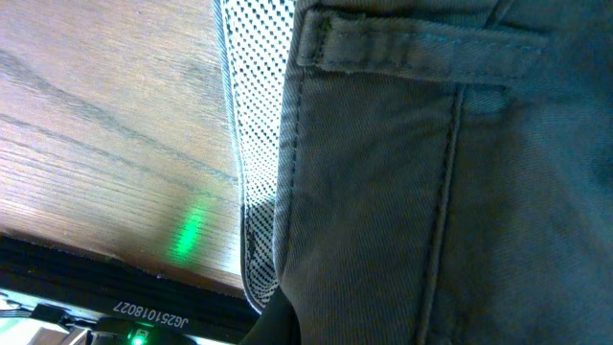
Is the camera more than 90 millimeters away from point (218, 281)? yes
Compute the depth of point (431, 132) in camera coordinates. No need to be exact. It's 66 millimeters away.
Camera distance of point (301, 230)? No need to be exact. It's roughly 74 millimeters from the lens.
Point (48, 189) is less than 340 millimeters from camera, true? yes
Say how far point (48, 189) is from point (431, 132). No need to be exact. Best guess: 162 millimeters.
How far from the camera would you say point (42, 321) is? No need to be exact. Around 203 millimeters.
Which is more close to camera, point (79, 210) or point (523, 195)? It's point (523, 195).
